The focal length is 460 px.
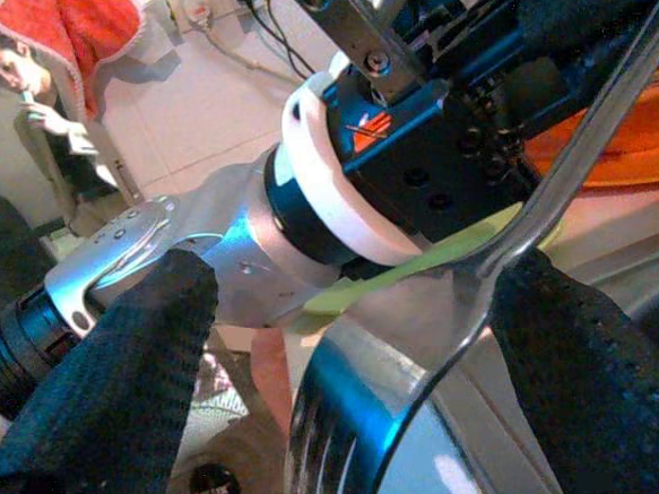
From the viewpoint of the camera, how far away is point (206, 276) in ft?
0.312

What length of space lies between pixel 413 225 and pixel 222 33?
726 mm

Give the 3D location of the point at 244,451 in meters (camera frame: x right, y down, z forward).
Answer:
(-0.169, 0.407, 0.909)

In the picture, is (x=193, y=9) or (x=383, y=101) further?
(x=193, y=9)

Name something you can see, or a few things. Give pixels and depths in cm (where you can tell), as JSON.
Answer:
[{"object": "fork", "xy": [504, 261], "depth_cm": 9.2}, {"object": "person", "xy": [28, 91]}]

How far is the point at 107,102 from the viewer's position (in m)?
0.733

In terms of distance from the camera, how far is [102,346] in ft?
0.220

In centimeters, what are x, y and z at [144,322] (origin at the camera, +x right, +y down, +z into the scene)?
(-3.0, 1.2, 7.3)

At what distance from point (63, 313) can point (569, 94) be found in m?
0.187

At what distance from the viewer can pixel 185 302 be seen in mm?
83

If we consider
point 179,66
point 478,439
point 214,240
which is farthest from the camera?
point 179,66

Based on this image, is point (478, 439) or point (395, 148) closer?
point (395, 148)

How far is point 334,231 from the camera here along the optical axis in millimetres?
123

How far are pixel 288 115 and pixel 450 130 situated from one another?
1.97 inches

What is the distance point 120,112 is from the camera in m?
0.743

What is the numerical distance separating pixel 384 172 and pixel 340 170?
0.013 metres

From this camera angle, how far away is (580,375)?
7.1 cm

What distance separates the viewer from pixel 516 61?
0.318 feet
